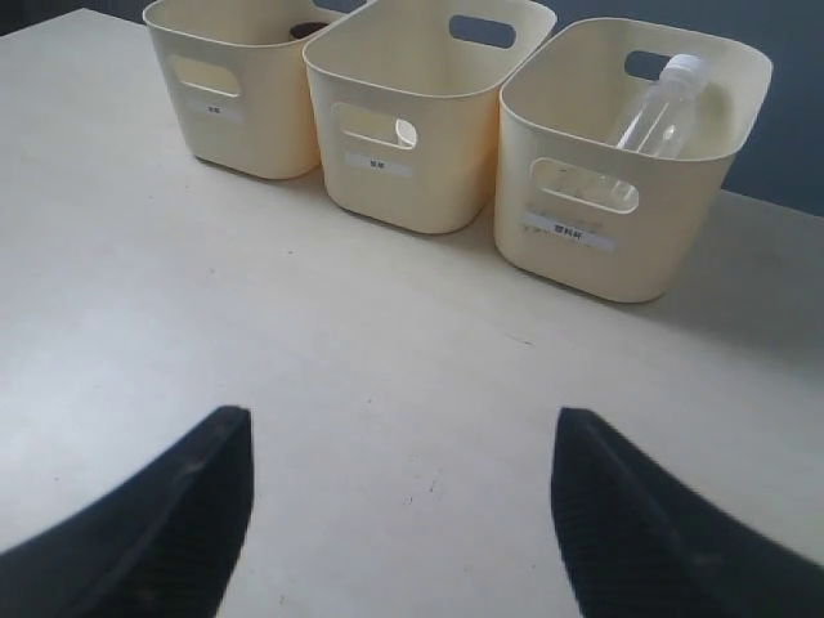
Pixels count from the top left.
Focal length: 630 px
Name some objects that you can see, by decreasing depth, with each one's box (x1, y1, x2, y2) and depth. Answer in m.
- dark brown round object: [290, 22, 328, 40]; 0.741 m
- beige plastic bin: [494, 19, 771, 303]; 0.618 m
- clear plastic bottle: [579, 54, 708, 211]; 0.578 m
- beige plastic bin: [144, 0, 342, 179]; 0.562 m
- beige plastic bin: [304, 0, 556, 233]; 0.489 m

